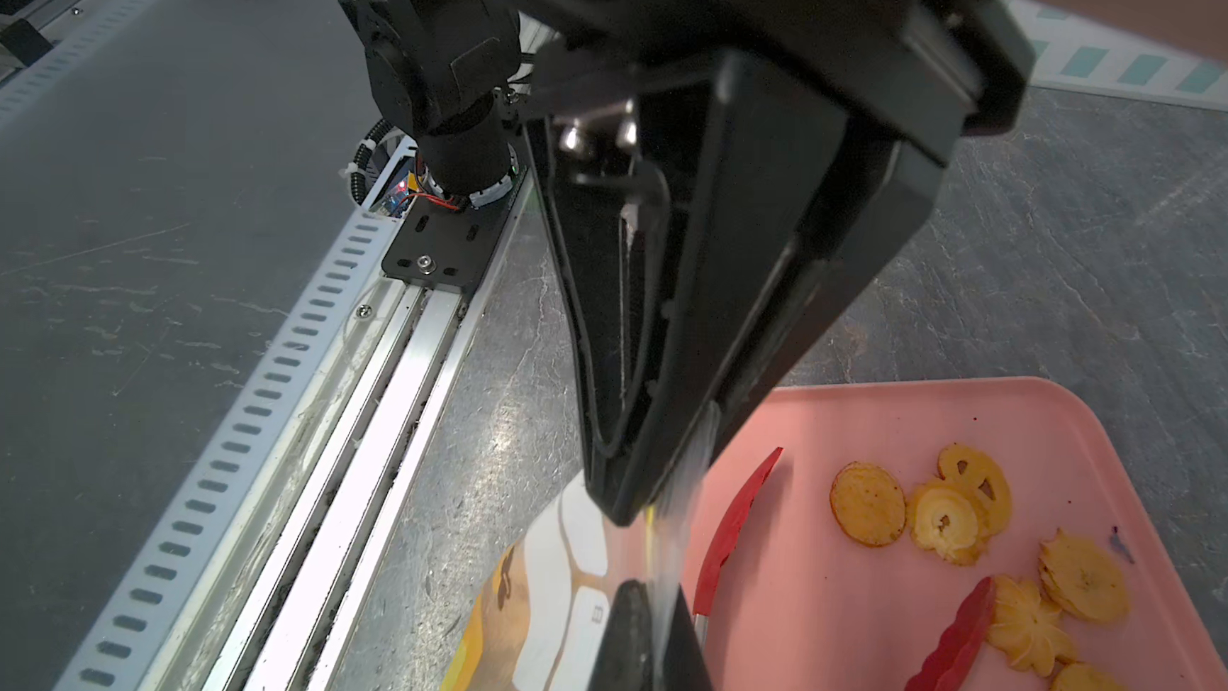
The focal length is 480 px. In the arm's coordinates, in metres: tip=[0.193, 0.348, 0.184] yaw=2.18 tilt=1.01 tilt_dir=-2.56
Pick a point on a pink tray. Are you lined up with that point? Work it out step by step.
Pink tray: pixel (830, 619)
Where the gripper would land if it went straight down: (638, 643)
Offset right in the picture ≈ 0.099 m
Offset up in the picture ≈ 0.010 m
Picture right, in the arm's axes = (cos(yaw), sin(yaw)) = (cos(2.18), sin(2.18)) = (-0.572, 0.820)
Picture up, in the arm's axes = (-sin(yaw), cos(yaw)) = (-0.820, -0.572)
Move = offset right * picture right + offset up * picture up = 0.099 * (-0.572, 0.820) + 0.010 * (-0.820, -0.572) = (-0.065, 0.075) m
Goal = tip + move = (0.193, 0.348) + (-0.065, 0.075) = (0.128, 0.423) m
Length of the move = sqrt((-0.065)^2 + 0.075^2) = 0.099 m
Lined up (within 0.02 m)? 0.099 >= 0.02, so no
